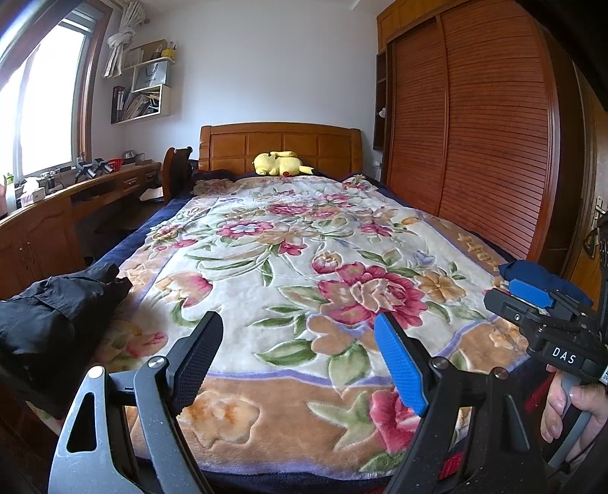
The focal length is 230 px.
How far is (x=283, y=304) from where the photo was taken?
1.606 feet

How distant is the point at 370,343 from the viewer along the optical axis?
0.380 m

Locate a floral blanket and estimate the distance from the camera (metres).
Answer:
(288,258), 0.685 metres

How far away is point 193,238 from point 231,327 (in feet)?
1.646

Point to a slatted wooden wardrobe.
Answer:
(486, 137)

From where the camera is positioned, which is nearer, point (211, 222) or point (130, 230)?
point (211, 222)

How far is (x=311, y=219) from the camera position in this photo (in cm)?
103.8

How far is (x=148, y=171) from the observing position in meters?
1.641

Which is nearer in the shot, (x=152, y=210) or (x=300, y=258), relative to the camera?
(x=300, y=258)

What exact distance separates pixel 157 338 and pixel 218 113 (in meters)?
2.065

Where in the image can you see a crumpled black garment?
[57, 308]

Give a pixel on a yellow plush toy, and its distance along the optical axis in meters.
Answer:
(281, 164), 1.776 meters

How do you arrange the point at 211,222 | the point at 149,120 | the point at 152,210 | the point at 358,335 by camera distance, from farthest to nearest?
the point at 149,120, the point at 152,210, the point at 211,222, the point at 358,335

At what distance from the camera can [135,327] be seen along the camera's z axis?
37.5 centimetres

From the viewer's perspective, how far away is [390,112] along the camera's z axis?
154.8 centimetres

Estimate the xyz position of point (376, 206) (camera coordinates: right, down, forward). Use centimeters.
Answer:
(42.8, -26.8, 122.0)

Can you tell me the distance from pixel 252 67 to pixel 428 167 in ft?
5.689

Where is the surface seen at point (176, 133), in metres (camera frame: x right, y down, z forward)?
(-1.147, -1.148, 1.769)

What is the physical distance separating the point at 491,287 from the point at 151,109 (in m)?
2.515

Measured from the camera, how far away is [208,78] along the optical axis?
157.3cm

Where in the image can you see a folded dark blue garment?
(539, 277)

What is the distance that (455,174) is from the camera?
3.345ft
